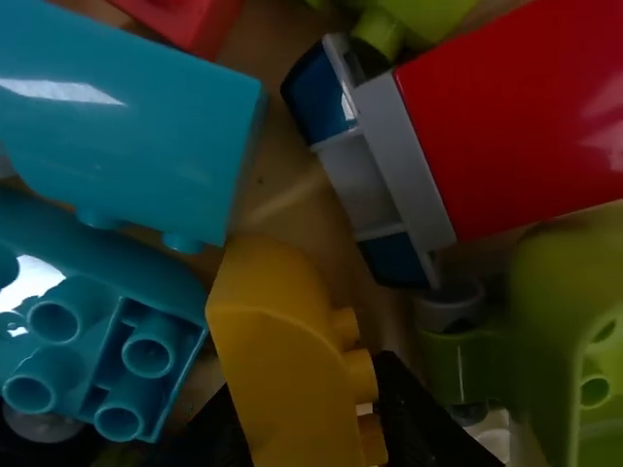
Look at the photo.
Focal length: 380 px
Where along the depth axis is the point at [342, 55], counting from the camera?
64 mm

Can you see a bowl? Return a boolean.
false

Locate a red block with one point. It may not be in the frame, in which case answer N/A.
[526, 117]

What's the range from the camera to the yellow block seen at [276, 360]? It may not be in the frame, in which case answer N/A.
60 mm

